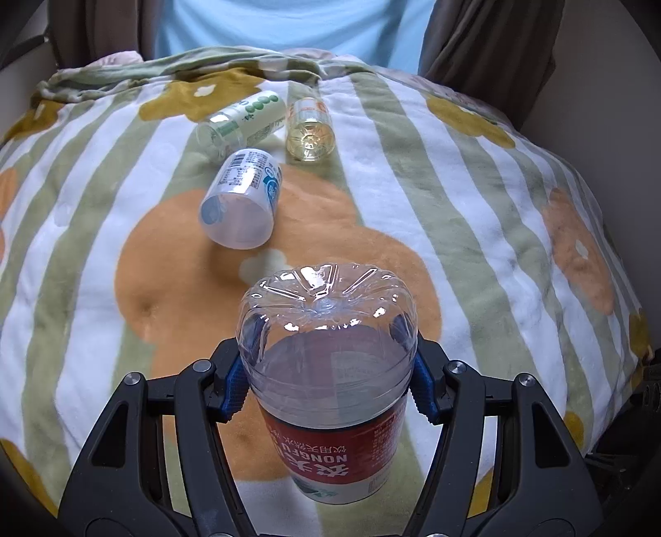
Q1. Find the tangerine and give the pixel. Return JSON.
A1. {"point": null}

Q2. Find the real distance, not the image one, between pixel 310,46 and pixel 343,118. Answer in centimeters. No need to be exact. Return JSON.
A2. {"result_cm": 71}

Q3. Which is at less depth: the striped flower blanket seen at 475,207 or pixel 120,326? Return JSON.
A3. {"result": "pixel 120,326"}

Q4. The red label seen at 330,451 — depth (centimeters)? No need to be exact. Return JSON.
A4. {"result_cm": 7}

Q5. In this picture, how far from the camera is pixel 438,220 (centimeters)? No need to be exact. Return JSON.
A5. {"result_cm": 27}

